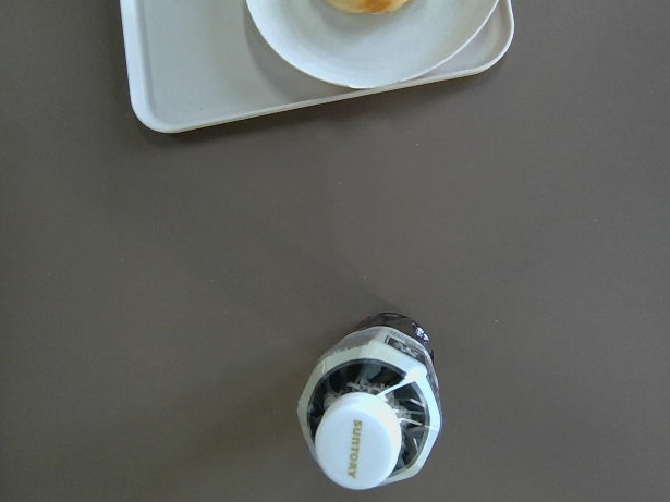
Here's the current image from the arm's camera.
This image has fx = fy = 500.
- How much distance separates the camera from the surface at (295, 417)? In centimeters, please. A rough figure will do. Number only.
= 39
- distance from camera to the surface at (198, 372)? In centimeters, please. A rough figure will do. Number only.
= 41
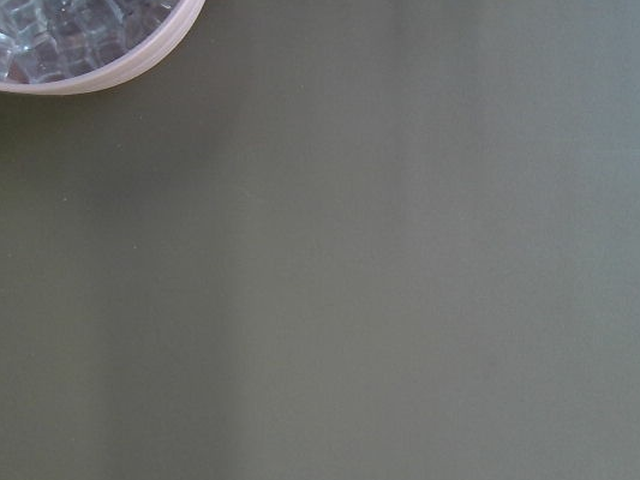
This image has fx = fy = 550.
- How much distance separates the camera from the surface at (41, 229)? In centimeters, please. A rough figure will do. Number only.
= 38
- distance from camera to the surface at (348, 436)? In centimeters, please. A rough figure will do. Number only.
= 38
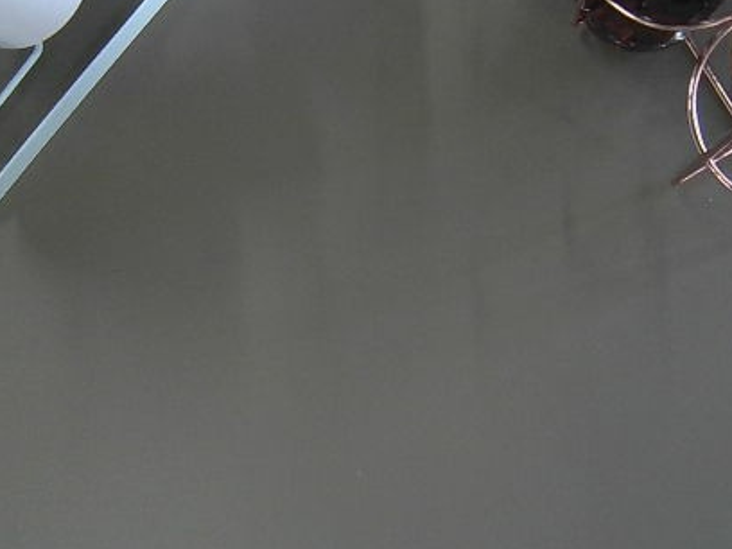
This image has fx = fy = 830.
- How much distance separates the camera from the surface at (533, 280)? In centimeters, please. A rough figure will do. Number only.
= 40
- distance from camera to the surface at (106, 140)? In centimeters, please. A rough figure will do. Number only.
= 42
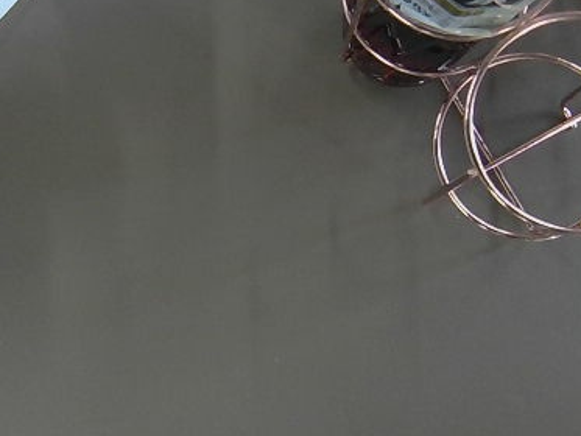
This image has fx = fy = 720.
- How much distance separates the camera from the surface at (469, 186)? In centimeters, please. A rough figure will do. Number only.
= 40
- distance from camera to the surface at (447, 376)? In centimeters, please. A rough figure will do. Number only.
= 40
